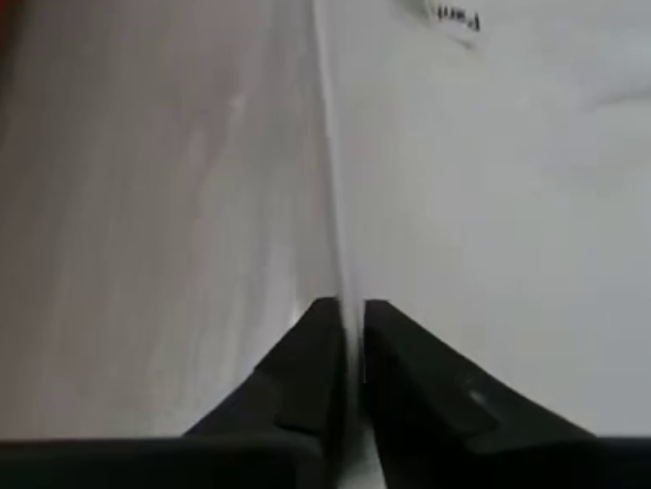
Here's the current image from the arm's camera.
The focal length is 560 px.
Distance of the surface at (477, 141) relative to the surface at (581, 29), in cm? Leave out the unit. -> 6.4
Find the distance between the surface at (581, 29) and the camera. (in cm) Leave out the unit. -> 23.2
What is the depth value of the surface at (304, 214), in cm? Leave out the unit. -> 23.5
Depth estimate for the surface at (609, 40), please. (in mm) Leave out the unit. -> 230
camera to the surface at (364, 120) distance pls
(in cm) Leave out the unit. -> 24.0
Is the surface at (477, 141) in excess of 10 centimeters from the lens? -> Yes
